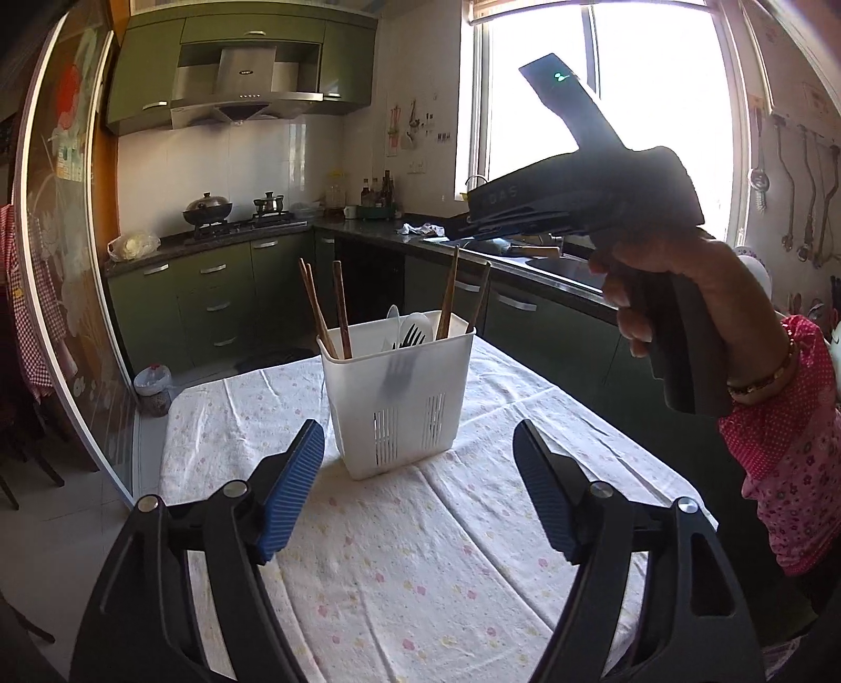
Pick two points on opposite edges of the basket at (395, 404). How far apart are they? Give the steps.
Real span ≈ 14.0 cm
Opposite edges: (330, 406), (466, 381)
Span in pixels = sqrt((466 - 330)^2 + (406 - 381)^2) = 138 px
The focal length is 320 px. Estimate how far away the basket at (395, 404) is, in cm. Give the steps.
Distance from the camera = focal length * real span / span in pixels = 320 * 14.0 / 138 = 32.5 cm
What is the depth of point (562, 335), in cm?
77.2
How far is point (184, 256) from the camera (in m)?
1.349
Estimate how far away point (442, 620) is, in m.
0.194
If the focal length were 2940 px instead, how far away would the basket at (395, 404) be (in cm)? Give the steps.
Distance from the camera = focal length * real span / span in pixels = 2940 * 14.0 / 138 = 298.3 cm
